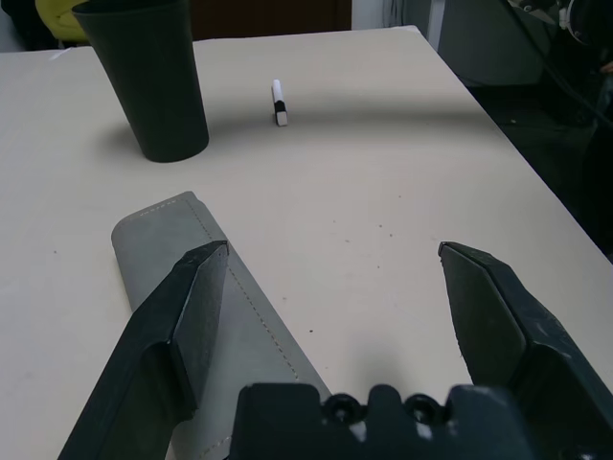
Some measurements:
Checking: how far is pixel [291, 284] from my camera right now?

20.9 cm, roughly.

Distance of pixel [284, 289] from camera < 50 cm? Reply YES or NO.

YES

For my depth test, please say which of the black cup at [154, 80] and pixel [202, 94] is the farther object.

Pixel [202, 94] is farther.

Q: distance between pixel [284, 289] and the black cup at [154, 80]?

Close to 18.6 cm.

